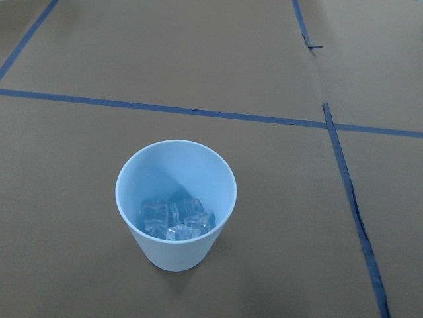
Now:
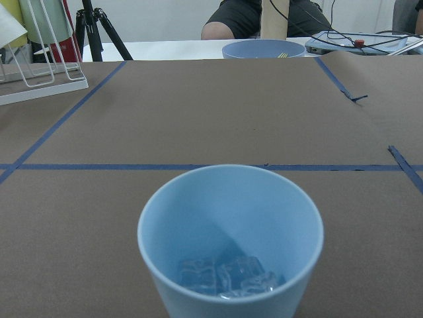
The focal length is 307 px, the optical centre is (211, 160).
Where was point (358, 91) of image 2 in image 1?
[317, 36]
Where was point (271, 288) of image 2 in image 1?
[204, 224]
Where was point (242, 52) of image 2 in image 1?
out of view
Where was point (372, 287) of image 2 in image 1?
[275, 219]
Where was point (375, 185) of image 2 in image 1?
[301, 140]
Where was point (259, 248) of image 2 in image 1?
[200, 195]
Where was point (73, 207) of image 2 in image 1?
[52, 139]
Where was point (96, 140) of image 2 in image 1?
[65, 68]
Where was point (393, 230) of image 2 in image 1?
[302, 179]
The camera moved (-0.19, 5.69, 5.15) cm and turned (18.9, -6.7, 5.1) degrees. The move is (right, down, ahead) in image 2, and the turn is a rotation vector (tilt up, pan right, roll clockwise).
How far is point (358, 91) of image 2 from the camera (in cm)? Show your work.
Match in image 1: (317, 36)
Lens distortion: small
Corrected for the turn = (317, 36) rotated by (-18.9, 6.7, -5.1) degrees = (342, 131)
Parallax in y = 131 - 91 = 40 px
Pixels from centre = 131 - 160 = -29 px
Depth = (focal length · move down - pixels from centre · move ahead) / parallax = (307 · 5.69 - (-29) · 5.15) / 40 = (1746.83 - (-149.35)) / 40 = 1896.18 / 40 = 47.4 cm
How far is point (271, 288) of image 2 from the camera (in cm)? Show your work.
Match in image 1: (204, 224)
Lens distortion: small
Corrected for the turn = (204, 224) rotated by (-18.9, 6.7, -5.1) degrees = (253, 342)
Parallax in y = 342 - 288 = 54 px
Pixels from centre = 342 - 160 = 182 px
Depth = (focal length · move down - pixels from centre · move ahead) / parallax = (307 · 5.69 - 182 · 5.15) / 54 = (1746.83 - 937.3) / 54 = 809.53 / 54 = 15.0 cm
